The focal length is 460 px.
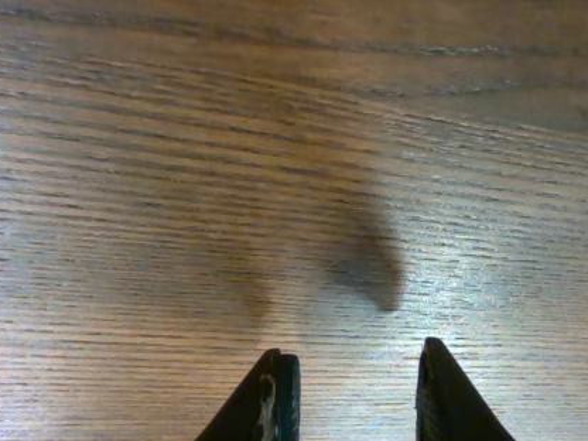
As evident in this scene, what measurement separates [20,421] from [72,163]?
6.9 centimetres

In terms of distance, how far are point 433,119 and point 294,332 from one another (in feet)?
0.18

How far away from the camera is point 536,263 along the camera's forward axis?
0.323 feet

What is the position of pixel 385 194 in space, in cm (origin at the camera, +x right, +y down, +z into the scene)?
(1.7, -0.5, 8.6)

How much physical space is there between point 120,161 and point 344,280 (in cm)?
4.8

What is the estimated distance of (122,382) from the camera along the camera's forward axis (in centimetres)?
10.8

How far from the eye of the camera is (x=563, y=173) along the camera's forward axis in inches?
3.39

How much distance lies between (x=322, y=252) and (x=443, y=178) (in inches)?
1.09

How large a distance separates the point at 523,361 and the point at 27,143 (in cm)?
12.1

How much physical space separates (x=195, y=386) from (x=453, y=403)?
63 millimetres

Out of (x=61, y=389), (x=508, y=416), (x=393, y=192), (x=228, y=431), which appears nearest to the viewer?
(x=228, y=431)

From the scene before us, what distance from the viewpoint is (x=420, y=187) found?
8.6 centimetres

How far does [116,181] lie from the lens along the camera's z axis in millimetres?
81

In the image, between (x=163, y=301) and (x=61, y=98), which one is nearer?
(x=61, y=98)

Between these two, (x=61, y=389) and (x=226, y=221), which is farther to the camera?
(x=61, y=389)

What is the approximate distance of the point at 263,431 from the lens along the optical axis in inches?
3.12

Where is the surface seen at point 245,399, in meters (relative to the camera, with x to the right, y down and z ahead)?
(-0.008, 0.028, 0.074)

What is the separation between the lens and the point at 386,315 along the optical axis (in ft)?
0.34

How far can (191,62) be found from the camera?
7.1 cm

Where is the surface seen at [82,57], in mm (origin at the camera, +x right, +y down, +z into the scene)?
(-31, -24, 70)

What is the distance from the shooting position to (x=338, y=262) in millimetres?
94

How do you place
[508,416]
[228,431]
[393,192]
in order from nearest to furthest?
[228,431] → [393,192] → [508,416]
